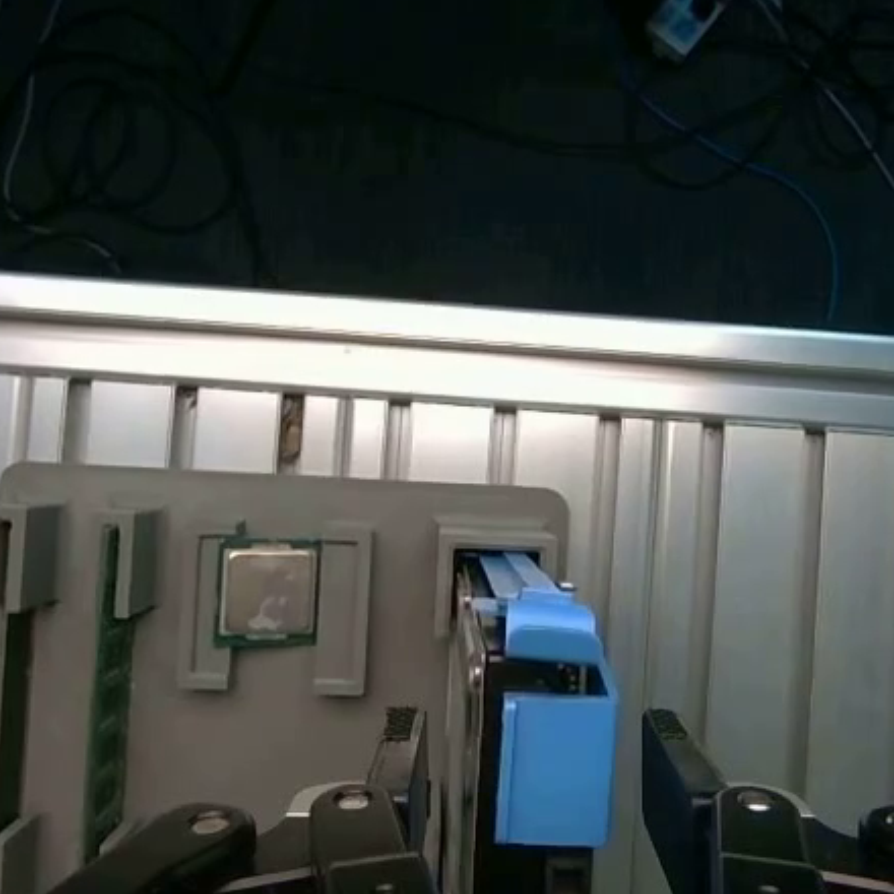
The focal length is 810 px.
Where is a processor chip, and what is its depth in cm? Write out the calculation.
Location: (267, 580)
Edges: (266, 543), (266, 643)
Span in pixels = 643 - 543 = 100 px
Actual span ~ 3.5 cm
Depth = focal length * actual span / span in pixels = 810 * 3.5 / 100 = 28.4 cm
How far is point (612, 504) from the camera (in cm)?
30.6
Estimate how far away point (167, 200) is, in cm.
113.6
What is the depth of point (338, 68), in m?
1.15
